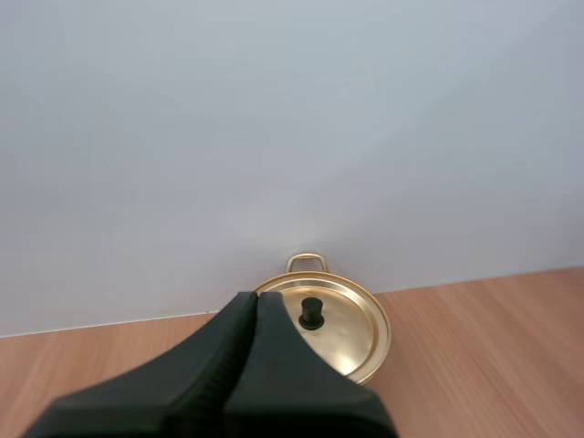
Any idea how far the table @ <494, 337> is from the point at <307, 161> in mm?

339 millimetres

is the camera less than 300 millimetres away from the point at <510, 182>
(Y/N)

N

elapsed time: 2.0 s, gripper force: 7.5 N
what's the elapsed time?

the elapsed time is 2.0 s.

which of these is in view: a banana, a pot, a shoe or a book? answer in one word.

pot

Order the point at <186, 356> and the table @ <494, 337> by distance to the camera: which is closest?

the point at <186, 356>

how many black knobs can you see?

there is one black knob.

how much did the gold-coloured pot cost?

i can't tell the price from the photo.

